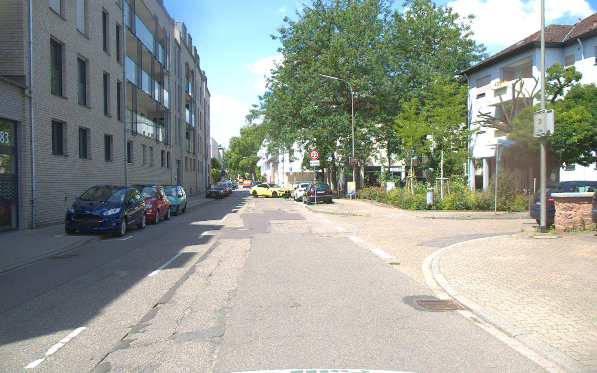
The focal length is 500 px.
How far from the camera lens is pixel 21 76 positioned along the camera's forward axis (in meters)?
16.2

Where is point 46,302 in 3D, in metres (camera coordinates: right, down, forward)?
(-3.43, 1.52, 6.71)

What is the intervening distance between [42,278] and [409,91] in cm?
4269

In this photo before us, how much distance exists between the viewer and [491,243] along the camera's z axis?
40.0 ft

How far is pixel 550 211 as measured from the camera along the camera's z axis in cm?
1547

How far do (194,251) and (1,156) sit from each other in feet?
34.5

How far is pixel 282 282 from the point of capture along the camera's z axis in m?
7.61

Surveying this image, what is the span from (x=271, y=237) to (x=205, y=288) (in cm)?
682

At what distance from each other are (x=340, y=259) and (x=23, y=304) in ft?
18.3

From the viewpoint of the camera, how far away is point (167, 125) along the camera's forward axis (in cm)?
4052

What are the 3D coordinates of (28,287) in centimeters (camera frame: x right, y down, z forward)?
(-426, 153, 777)

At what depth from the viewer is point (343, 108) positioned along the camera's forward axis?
147 feet

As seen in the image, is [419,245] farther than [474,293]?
Yes

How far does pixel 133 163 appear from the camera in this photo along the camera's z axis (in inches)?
1148

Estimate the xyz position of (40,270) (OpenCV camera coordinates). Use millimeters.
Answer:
(-4821, 1526, 9199)

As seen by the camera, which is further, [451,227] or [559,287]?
[451,227]

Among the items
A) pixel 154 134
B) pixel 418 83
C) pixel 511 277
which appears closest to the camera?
pixel 511 277

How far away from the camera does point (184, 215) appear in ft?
83.7

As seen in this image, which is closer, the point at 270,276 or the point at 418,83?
the point at 270,276

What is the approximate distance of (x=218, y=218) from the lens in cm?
2241

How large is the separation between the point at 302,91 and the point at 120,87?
16.2m

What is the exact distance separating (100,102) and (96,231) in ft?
34.6

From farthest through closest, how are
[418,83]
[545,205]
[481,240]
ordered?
[418,83] > [545,205] > [481,240]
